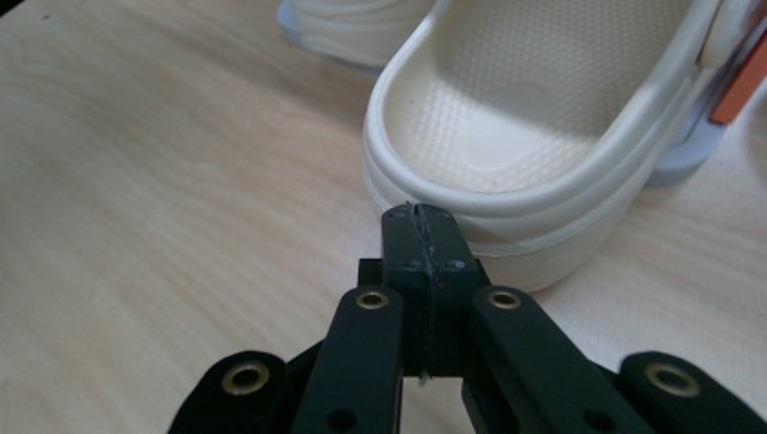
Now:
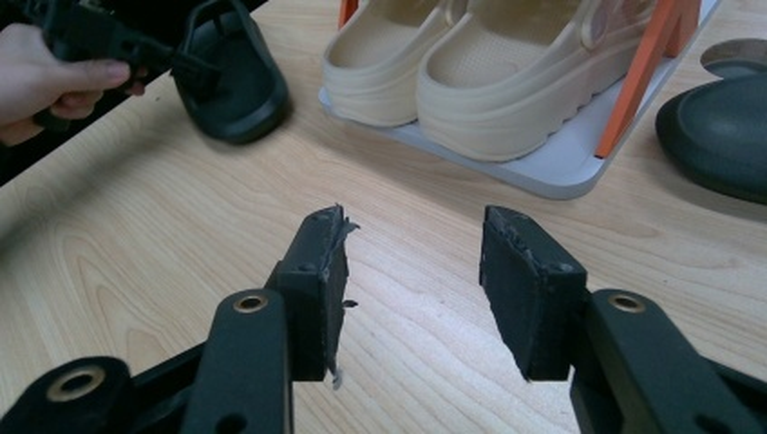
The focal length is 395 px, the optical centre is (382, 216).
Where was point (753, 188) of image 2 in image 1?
out of view
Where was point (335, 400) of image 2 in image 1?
out of view
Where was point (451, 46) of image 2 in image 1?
out of view
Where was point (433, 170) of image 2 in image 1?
hidden
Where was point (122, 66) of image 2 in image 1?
out of view
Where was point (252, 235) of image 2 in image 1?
[189, 230]
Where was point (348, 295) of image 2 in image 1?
hidden
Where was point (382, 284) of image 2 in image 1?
hidden
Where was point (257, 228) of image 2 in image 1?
[197, 219]
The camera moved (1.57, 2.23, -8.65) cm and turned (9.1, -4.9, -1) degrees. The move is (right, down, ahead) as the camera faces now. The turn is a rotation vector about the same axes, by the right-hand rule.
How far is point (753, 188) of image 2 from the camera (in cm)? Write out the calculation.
Same point in image 1: out of view, so can't triangulate
Depth by eye ≈ 19.2 cm
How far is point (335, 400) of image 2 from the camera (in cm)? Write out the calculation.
Same point in image 1: out of view, so can't triangulate
Depth by eye ≈ 19.5 cm
